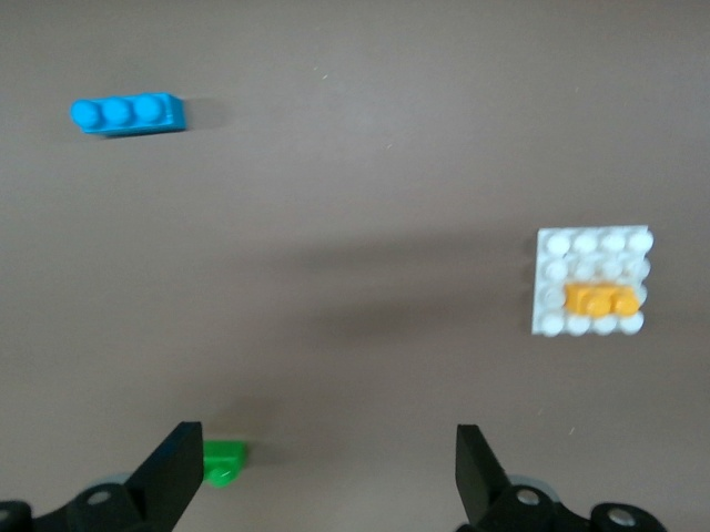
Question: Figure out whether the surface at x=387, y=112 or the surface at x=285, y=449 is nearer the camera.
Answer: The surface at x=387, y=112

Question: Figure out whether the surface at x=526, y=204 or the surface at x=355, y=462 is nearer the camera.
Answer: The surface at x=526, y=204

Question: Estimate the distance that separates the surface at x=387, y=112 and the surface at x=285, y=449.
Answer: 0.442 m

Question: Check whether the distance from the camera to the surface at x=265, y=305 is below 0.28 m.
Answer: No

